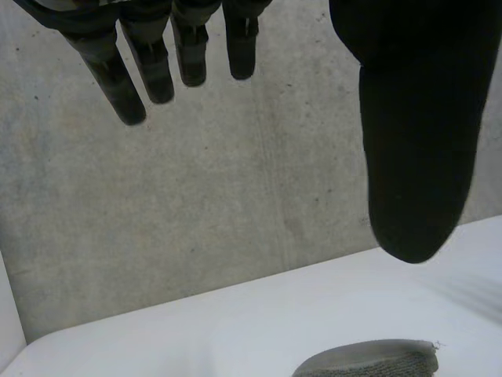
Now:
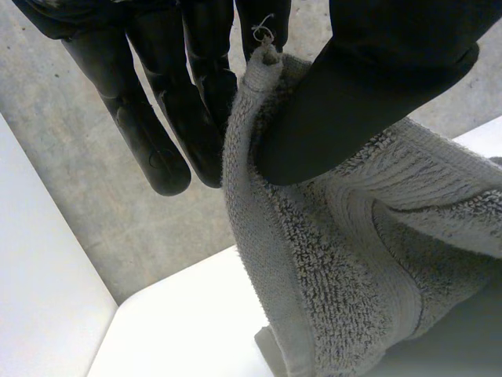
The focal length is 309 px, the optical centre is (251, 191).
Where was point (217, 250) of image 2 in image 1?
[152, 303]
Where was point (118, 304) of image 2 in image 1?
[27, 342]
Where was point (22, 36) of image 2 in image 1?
[13, 55]
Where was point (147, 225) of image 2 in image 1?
[86, 263]
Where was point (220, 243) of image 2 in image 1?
[158, 296]
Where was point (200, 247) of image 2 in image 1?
[135, 297]
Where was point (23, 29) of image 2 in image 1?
[17, 49]
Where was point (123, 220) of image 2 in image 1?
[61, 252]
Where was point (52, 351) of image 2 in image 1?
out of view
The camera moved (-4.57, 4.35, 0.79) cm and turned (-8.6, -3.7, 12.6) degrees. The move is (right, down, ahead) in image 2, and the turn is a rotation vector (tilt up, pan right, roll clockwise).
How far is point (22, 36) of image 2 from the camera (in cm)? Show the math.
In image 1: (13, 55)
Lens distortion: small
Corrected for the turn = (13, 55) rotated by (8.6, 3.7, -12.6) degrees = (0, 61)
Disparity in y = 61 - 36 = 25 px
Pixels from centre = 61 - 191 = -130 px
Depth = (focal length × move down - pixels from centre × move ahead) / disparity = (309 × 4.35 - (-130) × 0.79) / 25 = (1344.15 - (-102.7)) / 25 = 1446.85 / 25 = 57.9 cm
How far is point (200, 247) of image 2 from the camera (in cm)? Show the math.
In image 1: (135, 297)
Lens distortion: small
Corrected for the turn = (135, 297) rotated by (8.6, 3.7, -12.6) degrees = (181, 265)
Disparity in x = 181 - 200 = -19 px
Pixels from centre = 181 - 251 = -70 px
Depth = (focal length × move right - pixels from centre × move ahead) / disparity = (309 × (-4.57) - (-70) × 0.79) / (-19) = (-1412.13 - (-55.3)) / (-19) = -1356.83 / (-19) = 71.4 cm
